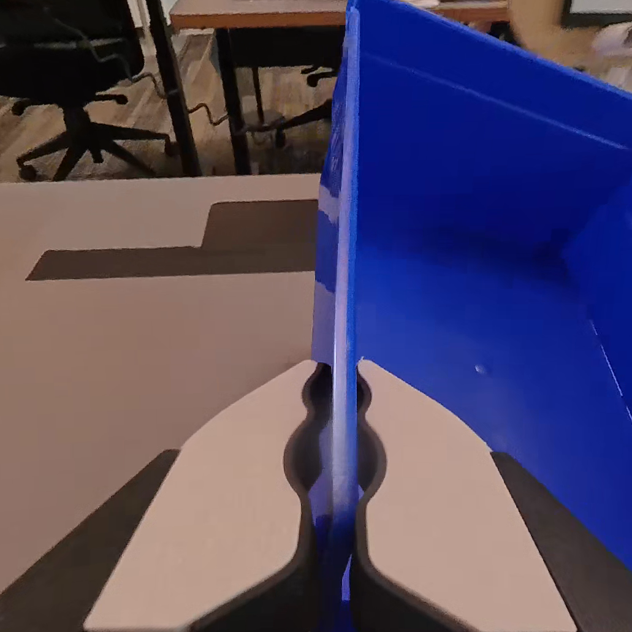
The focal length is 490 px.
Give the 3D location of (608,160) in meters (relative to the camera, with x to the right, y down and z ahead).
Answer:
(0.183, -0.091, 0.320)

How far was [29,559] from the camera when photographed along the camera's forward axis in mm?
250

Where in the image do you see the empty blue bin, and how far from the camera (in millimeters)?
(484,261), 332 millimeters

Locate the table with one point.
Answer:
[38,357]

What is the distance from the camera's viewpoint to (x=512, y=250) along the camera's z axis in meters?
0.35

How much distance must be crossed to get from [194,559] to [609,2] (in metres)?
0.42

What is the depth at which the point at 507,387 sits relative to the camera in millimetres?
256

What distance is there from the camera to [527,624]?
0.06 m

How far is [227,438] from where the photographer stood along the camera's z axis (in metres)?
0.10

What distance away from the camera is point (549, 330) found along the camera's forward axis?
0.30 meters

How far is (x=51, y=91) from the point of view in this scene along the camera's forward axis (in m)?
2.00

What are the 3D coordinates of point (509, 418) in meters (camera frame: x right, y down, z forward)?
(0.100, 0.055, 0.241)

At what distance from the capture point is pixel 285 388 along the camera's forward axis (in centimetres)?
11.1
